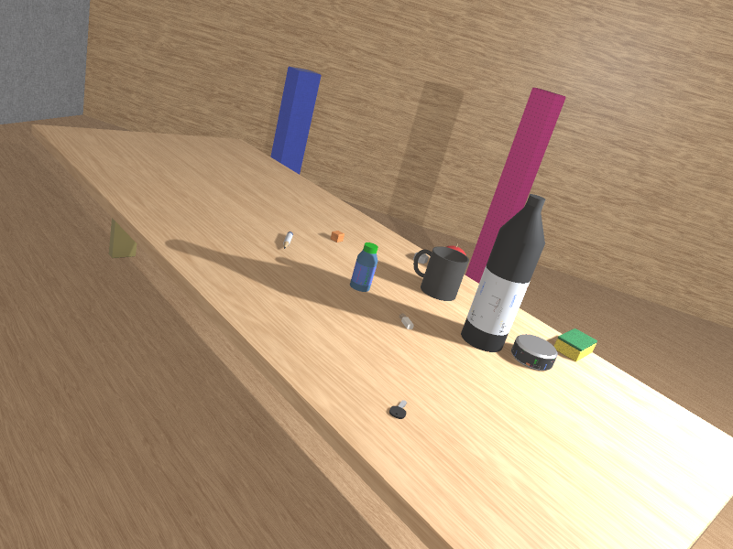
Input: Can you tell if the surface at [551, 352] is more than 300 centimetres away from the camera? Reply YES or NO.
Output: NO
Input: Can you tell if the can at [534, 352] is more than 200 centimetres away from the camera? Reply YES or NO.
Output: NO
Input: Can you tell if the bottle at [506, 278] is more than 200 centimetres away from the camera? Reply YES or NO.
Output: NO
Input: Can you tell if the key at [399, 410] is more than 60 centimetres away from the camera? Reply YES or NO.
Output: YES
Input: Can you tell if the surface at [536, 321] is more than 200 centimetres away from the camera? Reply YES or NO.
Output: NO
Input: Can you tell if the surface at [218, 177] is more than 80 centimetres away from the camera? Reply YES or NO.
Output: YES
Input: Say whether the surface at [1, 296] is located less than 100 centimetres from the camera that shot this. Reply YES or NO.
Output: NO
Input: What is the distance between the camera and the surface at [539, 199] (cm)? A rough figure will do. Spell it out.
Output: one hundred five centimetres
